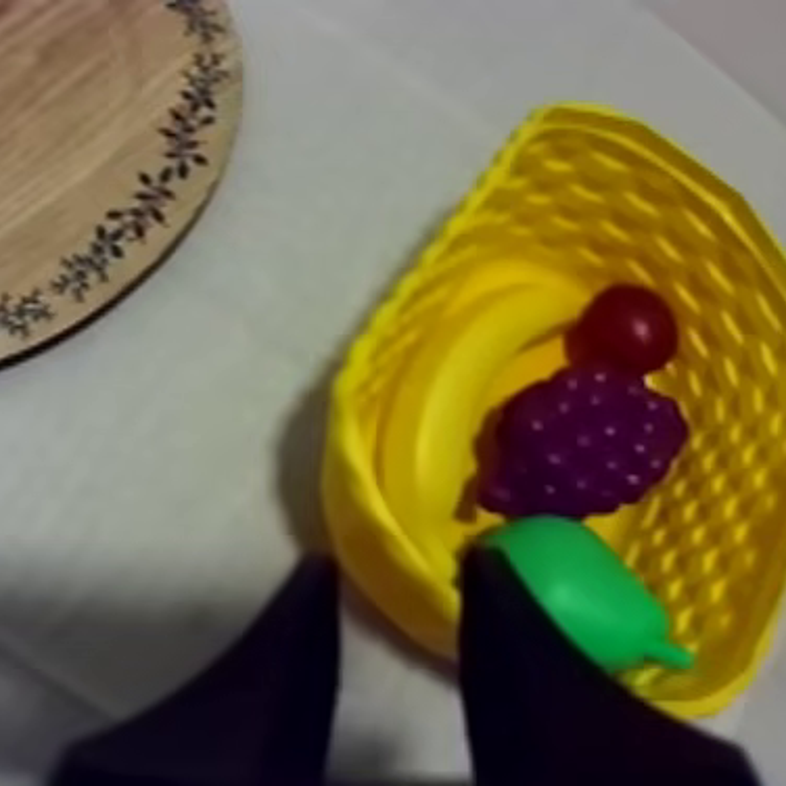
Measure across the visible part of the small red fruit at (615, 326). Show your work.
Real span: about 4.9 cm
Edge pixels: (577, 318), (677, 340)
Span in pixels = sqrt((677 - 577)^2 + (340 - 318)^2) = 102 px
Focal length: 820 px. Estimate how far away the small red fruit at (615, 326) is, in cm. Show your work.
Depth = focal length * real span / span in pixels = 820 * 4.9 / 102 = 39.4 cm
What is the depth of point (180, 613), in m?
0.290
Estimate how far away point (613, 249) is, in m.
0.379
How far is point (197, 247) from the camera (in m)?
0.341
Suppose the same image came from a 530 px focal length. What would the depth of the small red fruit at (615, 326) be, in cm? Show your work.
Depth = focal length * real span / span in pixels = 530 * 4.9 / 102 = 25.5 cm
